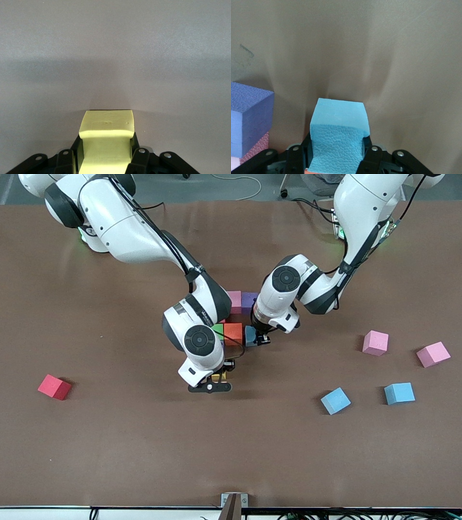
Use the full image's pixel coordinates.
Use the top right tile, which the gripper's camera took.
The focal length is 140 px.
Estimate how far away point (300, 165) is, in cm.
8.8
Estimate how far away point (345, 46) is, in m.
0.168
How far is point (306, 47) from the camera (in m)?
0.171
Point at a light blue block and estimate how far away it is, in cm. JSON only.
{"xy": [339, 137], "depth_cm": 13.3}
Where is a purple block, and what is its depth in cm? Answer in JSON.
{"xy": [248, 112], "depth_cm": 14.7}
